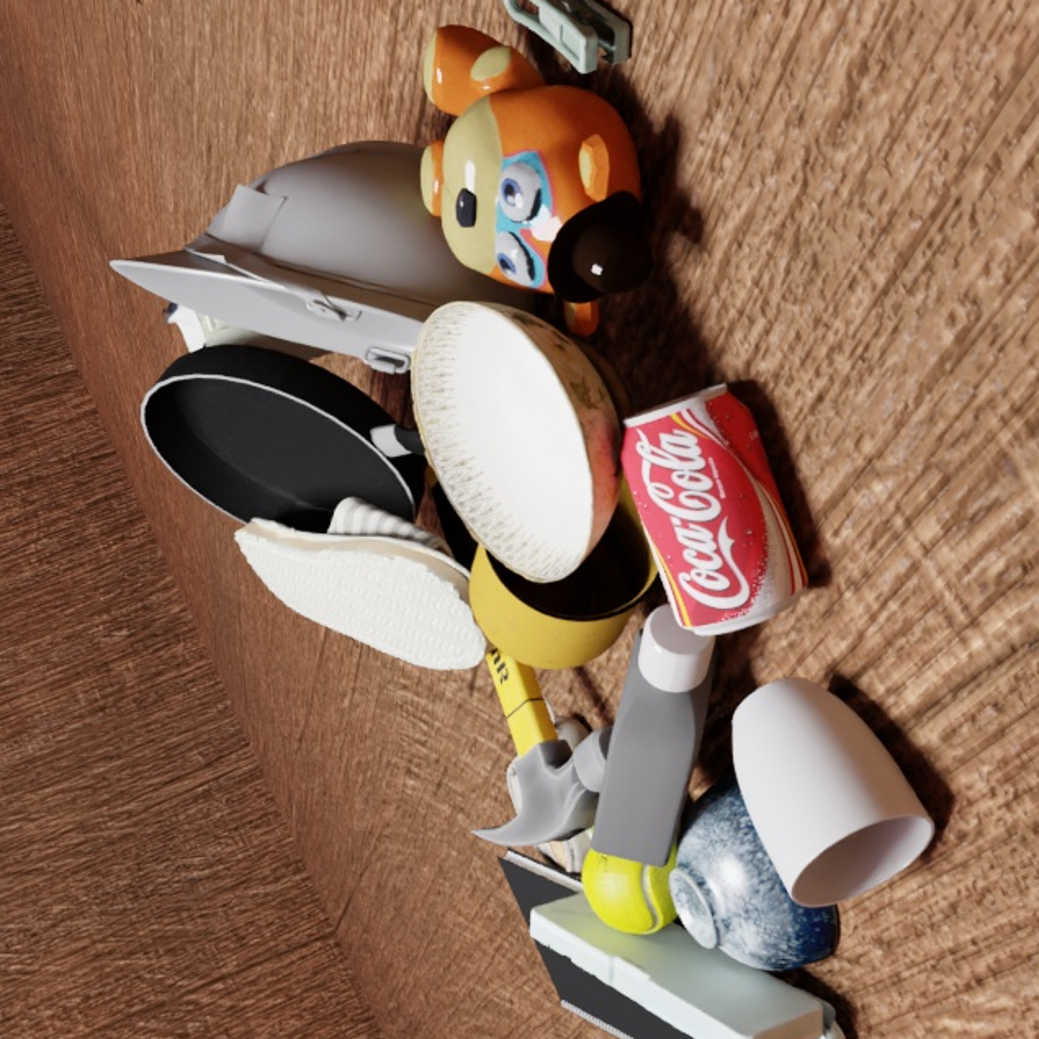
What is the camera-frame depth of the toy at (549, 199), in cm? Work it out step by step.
Edge pixels: (440, 27), (587, 336)
True size across the line of sight ≈ 16.2 cm
Size in pixels = √((587 - 440)² + (336 - 27)²) = 342 px
Focal length ≈ 1500 px
Distance from the camera = focal length · true size / size in pixels = 1500 · 16.2 / 342 = 71.1 cm
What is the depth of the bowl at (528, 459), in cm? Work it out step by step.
Edge pixels: (438, 307), (571, 574)
True size across the line of sight ≈ 14.8 cm
Size in pixels = √((571 - 438)² + (574 - 307)²) = 298 px
Distance from the camera = focal length · true size / size in pixels = 1500 · 14.8 / 298 = 74.5 cm
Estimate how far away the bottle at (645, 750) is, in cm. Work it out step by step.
Edge pixels: (672, 608), (615, 856)
True size across the line of sight ≈ 13.9 cm
Size in pixels = √((672 - 615)² + (856 - 608)²) = 254 px
Distance from the camera = focal length · true size / size in pixels = 1500 · 13.9 / 254 = 82.1 cm
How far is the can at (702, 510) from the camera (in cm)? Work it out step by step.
Edge pixels: (673, 401), (751, 626)
True size across the line of sight ≈ 11.0 cm
Size in pixels = √((751 - 673)² + (626 - 401)²) = 238 px
Distance from the camera = focal length · true size / size in pixels = 1500 · 11.0 / 238 = 69.3 cm
